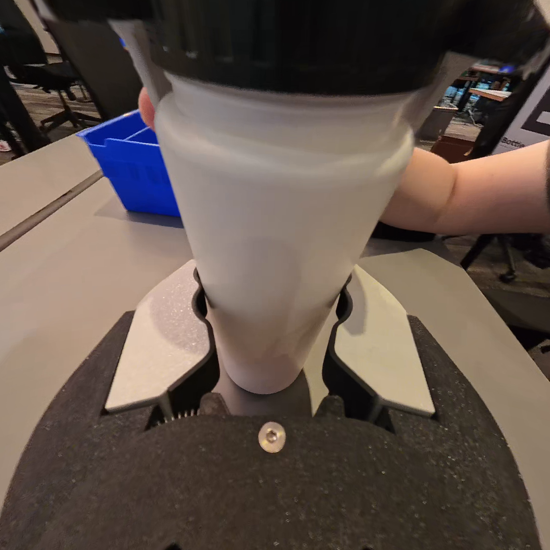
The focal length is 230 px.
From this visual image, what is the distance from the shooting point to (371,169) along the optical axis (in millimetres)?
51

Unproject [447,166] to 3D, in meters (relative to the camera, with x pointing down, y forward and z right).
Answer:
(-0.138, 0.292, 0.219)

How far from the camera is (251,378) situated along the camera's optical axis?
0.483ft

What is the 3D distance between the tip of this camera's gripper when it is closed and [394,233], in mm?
272

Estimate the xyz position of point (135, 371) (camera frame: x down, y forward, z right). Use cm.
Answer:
(2.8, 6.6, -4.0)

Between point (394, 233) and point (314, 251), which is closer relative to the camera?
point (314, 251)

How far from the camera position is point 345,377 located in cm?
6.8

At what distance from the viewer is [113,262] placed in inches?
10.63

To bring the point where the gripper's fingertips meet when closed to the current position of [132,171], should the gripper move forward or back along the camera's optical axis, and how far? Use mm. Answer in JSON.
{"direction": "forward", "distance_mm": 148}

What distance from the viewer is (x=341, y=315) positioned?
0.10 metres

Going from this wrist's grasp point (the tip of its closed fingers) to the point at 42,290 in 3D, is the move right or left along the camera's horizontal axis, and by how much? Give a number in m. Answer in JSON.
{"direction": "left", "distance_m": 0.235}

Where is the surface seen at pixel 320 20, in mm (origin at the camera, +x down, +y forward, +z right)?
(-37, 34, 7)

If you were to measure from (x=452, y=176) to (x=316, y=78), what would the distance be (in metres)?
0.35

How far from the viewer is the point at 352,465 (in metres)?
0.04

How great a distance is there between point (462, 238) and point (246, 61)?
2108mm

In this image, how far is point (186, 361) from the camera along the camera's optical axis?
6.9 centimetres

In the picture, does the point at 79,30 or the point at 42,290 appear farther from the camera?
the point at 79,30

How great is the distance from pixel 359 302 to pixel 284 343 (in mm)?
40

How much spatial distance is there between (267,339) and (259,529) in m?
0.07

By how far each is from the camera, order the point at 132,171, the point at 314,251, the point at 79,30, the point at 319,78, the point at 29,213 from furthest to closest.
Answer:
1. the point at 79,30
2. the point at 29,213
3. the point at 132,171
4. the point at 314,251
5. the point at 319,78

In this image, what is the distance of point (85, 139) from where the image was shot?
270 mm

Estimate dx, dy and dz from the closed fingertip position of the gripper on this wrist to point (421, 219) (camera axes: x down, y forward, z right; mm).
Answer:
(-67, 166, 198)

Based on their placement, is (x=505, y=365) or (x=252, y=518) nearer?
(x=252, y=518)

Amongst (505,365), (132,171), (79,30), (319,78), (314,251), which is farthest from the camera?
(79,30)

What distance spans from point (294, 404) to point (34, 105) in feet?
15.80

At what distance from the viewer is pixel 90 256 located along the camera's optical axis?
27.5 cm

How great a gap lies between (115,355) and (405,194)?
32.8cm
